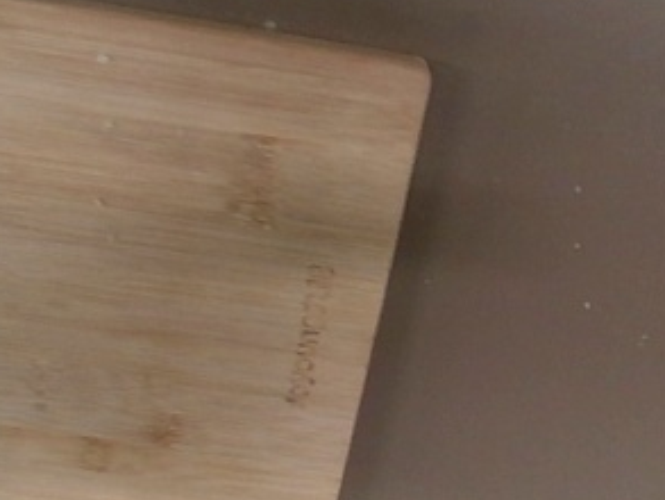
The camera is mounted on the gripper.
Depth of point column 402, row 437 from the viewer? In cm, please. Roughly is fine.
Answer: Its depth is about 40 cm.
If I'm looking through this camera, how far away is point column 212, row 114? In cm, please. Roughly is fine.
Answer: Estimated at 31 cm.
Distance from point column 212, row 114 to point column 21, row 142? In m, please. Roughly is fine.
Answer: About 0.07 m apart.
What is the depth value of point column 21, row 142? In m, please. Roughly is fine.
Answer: I'd say 0.32 m.
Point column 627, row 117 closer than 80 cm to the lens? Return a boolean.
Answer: True
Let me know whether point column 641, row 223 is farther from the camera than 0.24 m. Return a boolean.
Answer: True
